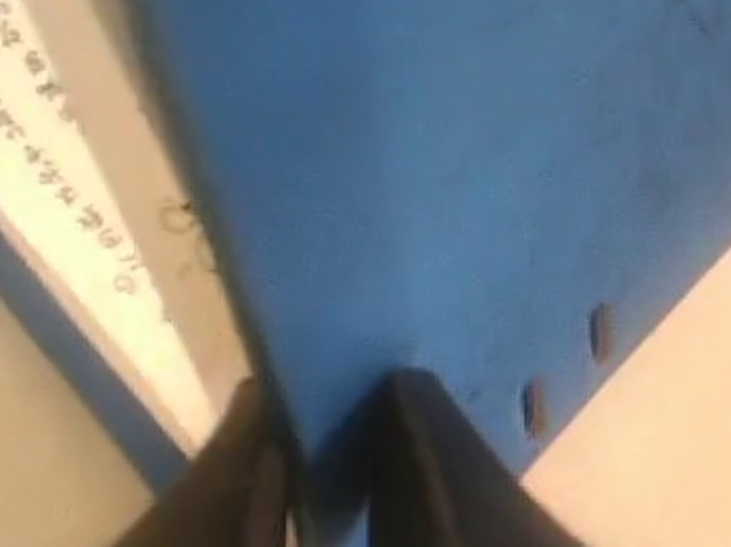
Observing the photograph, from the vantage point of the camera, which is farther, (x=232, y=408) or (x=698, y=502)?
(x=698, y=502)

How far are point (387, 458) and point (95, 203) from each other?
107 millimetres

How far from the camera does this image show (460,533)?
0.272 ft

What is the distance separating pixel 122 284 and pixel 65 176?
0.022 metres

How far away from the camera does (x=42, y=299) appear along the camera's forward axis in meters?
0.175

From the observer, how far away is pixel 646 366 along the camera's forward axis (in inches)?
10.91

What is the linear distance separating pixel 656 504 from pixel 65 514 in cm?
15.6

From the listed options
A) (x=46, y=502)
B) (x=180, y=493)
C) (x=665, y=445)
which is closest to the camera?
(x=180, y=493)

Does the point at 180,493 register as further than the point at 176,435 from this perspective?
No

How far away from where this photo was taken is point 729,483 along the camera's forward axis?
0.285 m

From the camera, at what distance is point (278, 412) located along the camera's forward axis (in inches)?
4.28

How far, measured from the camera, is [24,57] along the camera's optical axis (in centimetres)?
18.4

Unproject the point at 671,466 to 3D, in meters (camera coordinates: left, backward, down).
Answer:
(-0.079, -0.271, 0.050)

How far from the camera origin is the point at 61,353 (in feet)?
0.572

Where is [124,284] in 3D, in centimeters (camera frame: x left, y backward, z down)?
(4.3, -18.4, 0.2)

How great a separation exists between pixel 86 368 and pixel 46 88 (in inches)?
2.03

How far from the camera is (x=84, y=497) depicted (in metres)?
0.171

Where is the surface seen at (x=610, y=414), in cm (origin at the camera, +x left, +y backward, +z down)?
(-6.2, -26.2, 3.5)

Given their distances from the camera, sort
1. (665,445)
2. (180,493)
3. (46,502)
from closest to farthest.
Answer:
(180,493) → (46,502) → (665,445)

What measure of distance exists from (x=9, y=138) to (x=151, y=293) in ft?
0.121

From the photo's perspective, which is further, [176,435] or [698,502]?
[698,502]

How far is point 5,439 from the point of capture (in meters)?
0.165

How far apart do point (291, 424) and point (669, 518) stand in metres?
0.188
